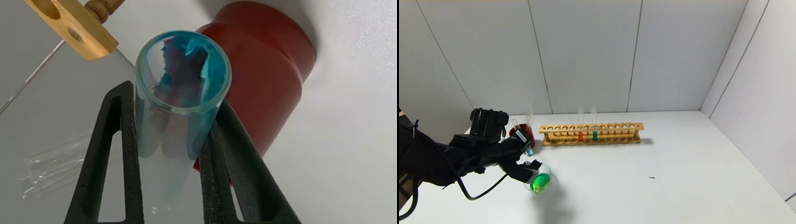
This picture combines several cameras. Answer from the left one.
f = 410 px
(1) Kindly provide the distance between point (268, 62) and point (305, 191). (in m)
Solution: 0.264 meters.
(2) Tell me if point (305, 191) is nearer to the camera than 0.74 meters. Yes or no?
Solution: Yes.
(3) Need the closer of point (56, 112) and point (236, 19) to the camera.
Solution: Point (236, 19).
